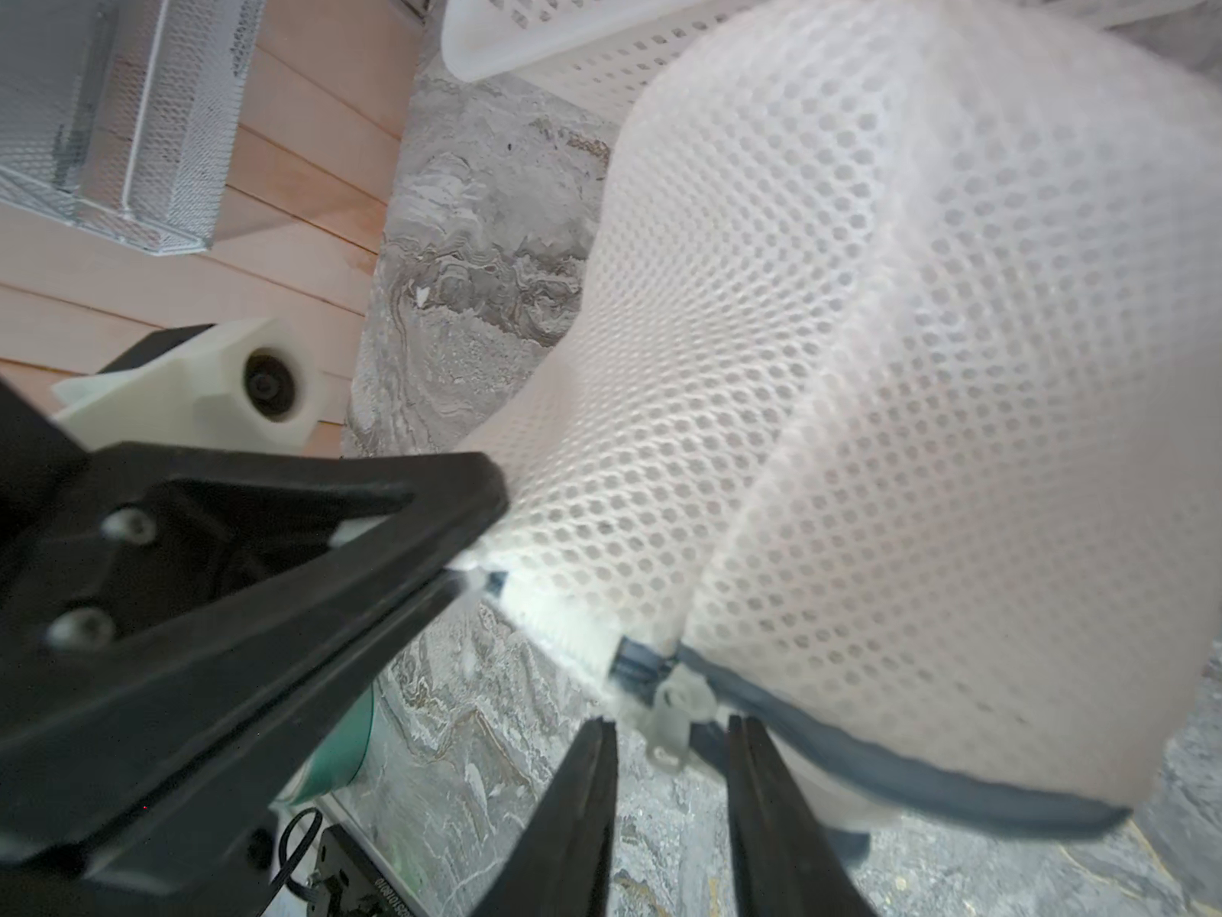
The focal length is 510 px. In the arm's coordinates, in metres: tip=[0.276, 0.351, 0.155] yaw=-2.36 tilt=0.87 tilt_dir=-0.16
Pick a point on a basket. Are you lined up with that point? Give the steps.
Basket: at (591, 49)
Where the gripper would land if it went straight down: (679, 744)
Gap right in the picture ≈ -0.074 m
Gap up in the picture ≈ 0.227 m
Picture right, in the arm's axes = (cos(yaw), sin(yaw)) = (cos(-2.36), sin(-2.36)) = (-0.710, -0.704)
Picture up, in the arm's axes = (-sin(yaw), cos(yaw)) = (0.704, -0.710)
Move = gap right × picture right + gap up × picture up = -0.074 × (-0.710, -0.704) + 0.227 × (0.704, -0.710) = (0.212, -0.109) m
Target = tip + move = (0.276, 0.351) + (0.212, -0.109) = (0.488, 0.242) m
Distance to move = √(0.212² + (-0.109)²) = 0.238 m
Lined up (within 0.02 m)? 0.238 ≥ 0.02, so no
